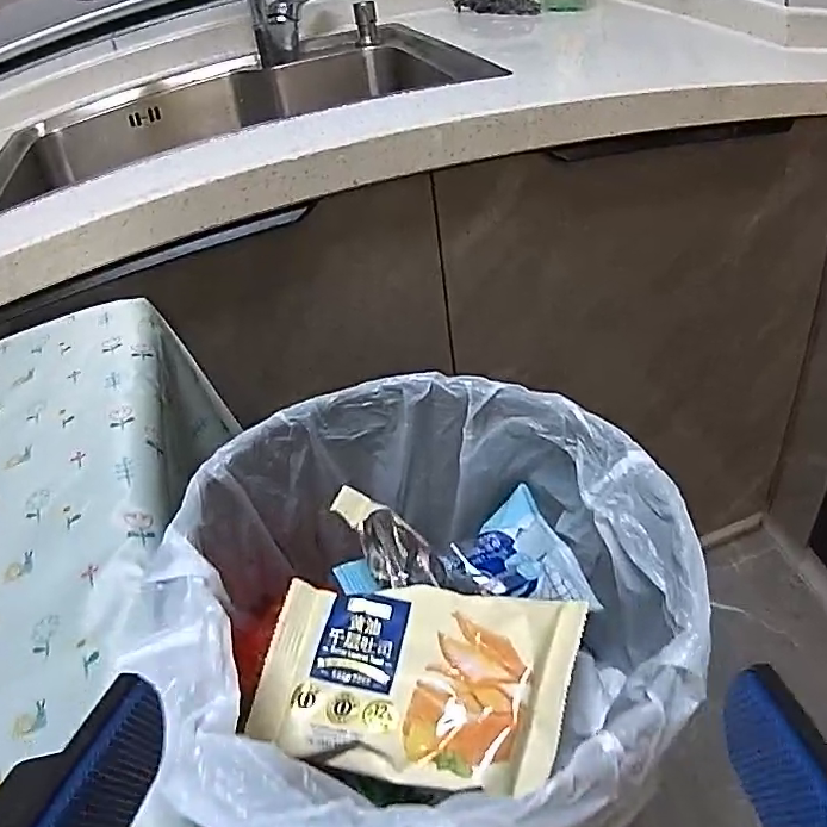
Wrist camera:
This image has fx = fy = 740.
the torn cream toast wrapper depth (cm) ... 32.5
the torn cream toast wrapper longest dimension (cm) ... 14.0
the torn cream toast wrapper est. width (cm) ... 9.1
